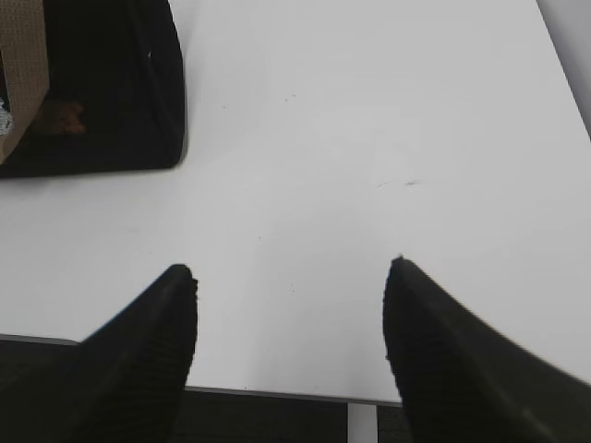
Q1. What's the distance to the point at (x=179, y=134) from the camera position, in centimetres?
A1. That's 38.5 centimetres.

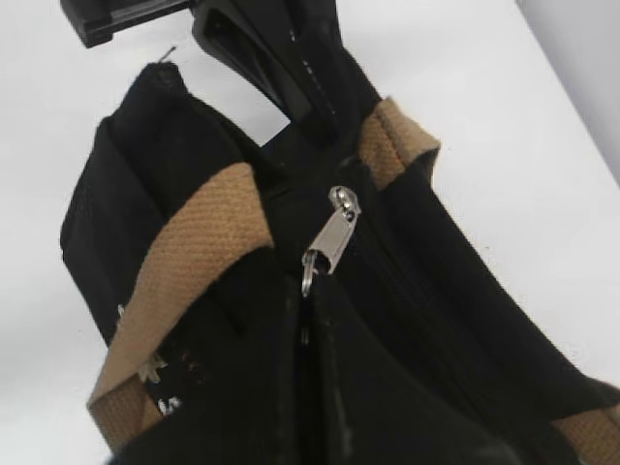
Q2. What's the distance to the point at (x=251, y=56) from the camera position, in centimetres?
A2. That's 21.0 centimetres.

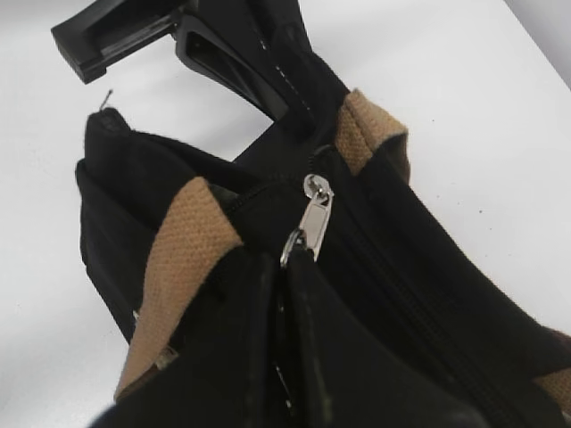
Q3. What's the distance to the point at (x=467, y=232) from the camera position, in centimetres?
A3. That's 34.3 centimetres.

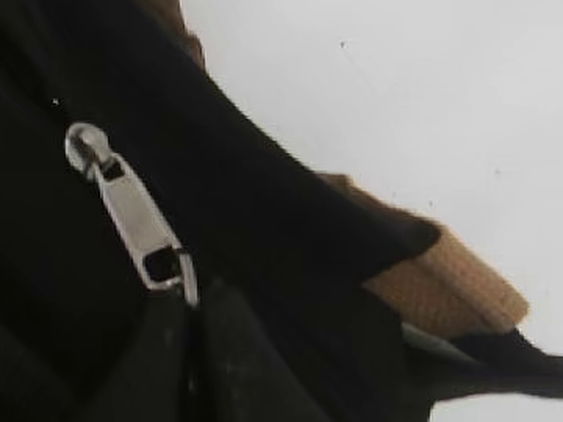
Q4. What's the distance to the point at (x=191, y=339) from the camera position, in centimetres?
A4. That's 10.2 centimetres.

